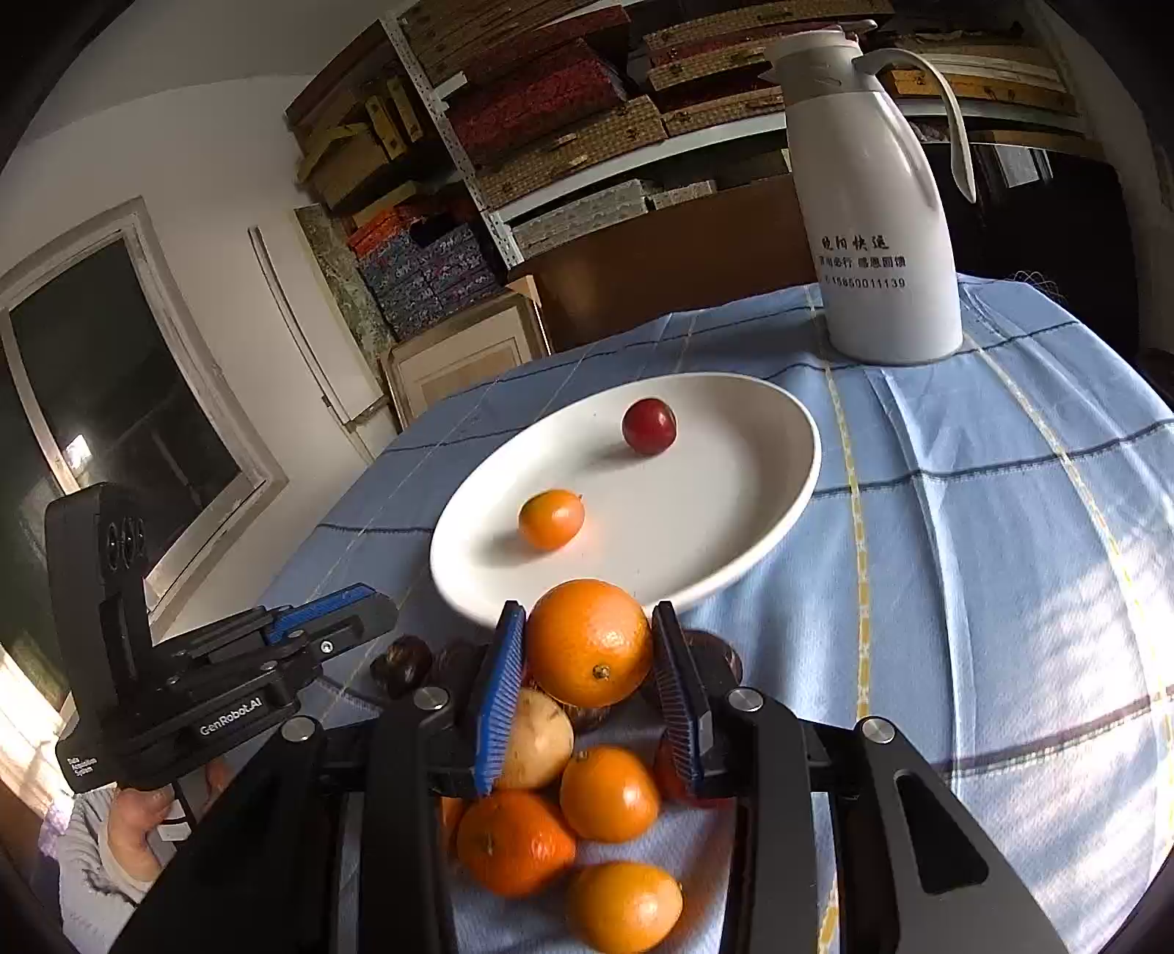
If a crop box centered on the white jug were slid until it was centered on the small orange fruit at (551, 519), would it slide left or right? -> left
Between the claim that the white jug is further left than the mandarin at (589, 643) and the claim that the mandarin at (589, 643) is further left than the white jug, which is mistaken, the second claim or the first claim? -> the first claim
With only the camera's flash lighting them and equally reflective surfaces, which should I tell someone will look dimmer, the white jug or the mandarin at (589, 643)? -> the white jug
